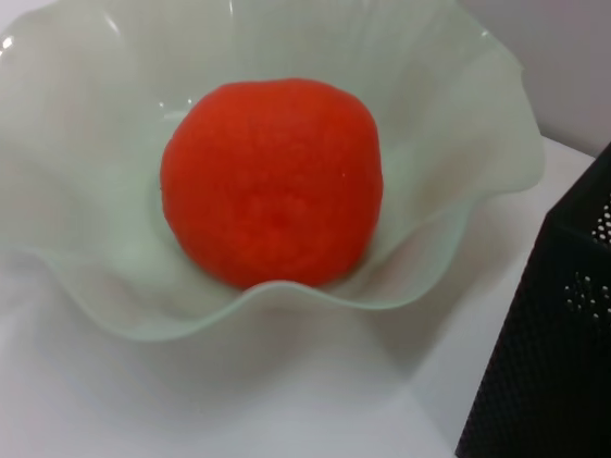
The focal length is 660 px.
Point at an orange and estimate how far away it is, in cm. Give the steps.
Location: (273, 180)
Edge pixels: (162, 187), (382, 180)
Span in pixels = √((382 - 162)² + (187 - 180)²) = 220 px
True span ≈ 8.0 cm
Distance = focal length × true span / span in pixels = 660 × 8.0 / 220 = 24.0 cm
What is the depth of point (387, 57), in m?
0.304
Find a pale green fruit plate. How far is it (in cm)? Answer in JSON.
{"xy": [449, 99], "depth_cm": 28.3}
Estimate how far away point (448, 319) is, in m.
0.250
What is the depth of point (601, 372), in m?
0.149
